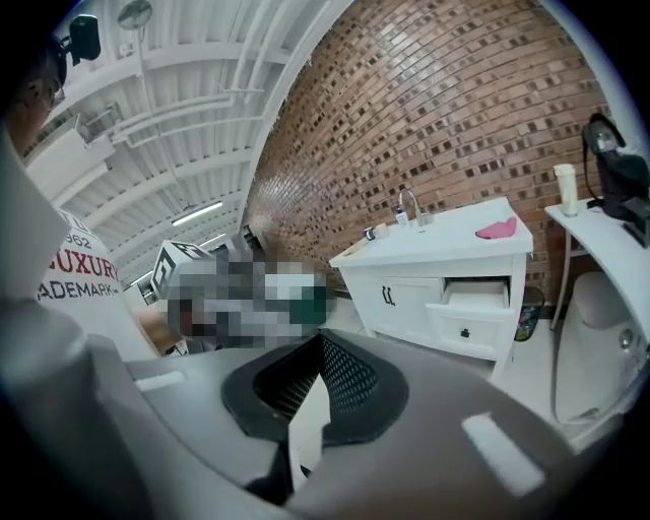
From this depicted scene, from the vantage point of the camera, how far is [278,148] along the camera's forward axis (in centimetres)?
208.3

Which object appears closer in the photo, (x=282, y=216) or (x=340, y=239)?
(x=340, y=239)

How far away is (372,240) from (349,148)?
90.7cm

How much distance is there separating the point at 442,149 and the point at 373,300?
115.1 cm

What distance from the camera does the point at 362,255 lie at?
3.078ft

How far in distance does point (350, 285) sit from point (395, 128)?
1272mm

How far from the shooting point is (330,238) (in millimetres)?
1954

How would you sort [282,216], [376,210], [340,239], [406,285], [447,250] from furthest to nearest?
[282,216] → [340,239] → [376,210] → [406,285] → [447,250]

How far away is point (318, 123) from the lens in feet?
4.59

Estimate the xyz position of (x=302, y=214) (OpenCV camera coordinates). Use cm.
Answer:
(-30.8, -57.6, 224.5)

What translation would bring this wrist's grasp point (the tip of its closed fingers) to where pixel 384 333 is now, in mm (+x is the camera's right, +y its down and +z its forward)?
(458, 536, 896)

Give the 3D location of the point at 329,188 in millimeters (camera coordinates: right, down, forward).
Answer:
(78, -738, 1666)

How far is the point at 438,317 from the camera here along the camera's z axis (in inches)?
25.19

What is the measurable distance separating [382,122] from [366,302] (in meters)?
1.42

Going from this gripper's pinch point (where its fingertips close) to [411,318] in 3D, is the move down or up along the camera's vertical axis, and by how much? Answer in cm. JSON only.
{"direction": "down", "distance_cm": 32.5}

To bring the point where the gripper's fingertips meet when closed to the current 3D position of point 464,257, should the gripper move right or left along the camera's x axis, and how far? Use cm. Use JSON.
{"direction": "right", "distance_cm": 55.2}

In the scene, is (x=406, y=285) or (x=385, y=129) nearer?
(x=406, y=285)

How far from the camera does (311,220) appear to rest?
2129mm

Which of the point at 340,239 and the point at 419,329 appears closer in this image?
the point at 419,329

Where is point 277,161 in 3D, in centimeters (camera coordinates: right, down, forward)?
(-72.7, -147.8, 222.0)

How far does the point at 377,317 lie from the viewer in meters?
1.00

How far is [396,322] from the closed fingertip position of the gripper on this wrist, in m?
0.99

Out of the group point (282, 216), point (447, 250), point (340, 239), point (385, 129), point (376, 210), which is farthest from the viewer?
point (282, 216)

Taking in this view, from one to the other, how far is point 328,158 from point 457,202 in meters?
1.29

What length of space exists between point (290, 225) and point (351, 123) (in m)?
1.82

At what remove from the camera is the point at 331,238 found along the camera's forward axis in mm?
1945

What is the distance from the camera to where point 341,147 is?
1336mm
